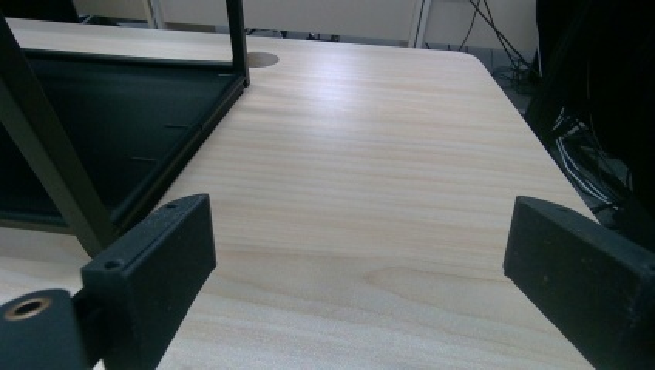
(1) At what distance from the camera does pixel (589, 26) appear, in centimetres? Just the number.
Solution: 88
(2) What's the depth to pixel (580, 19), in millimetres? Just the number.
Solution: 879
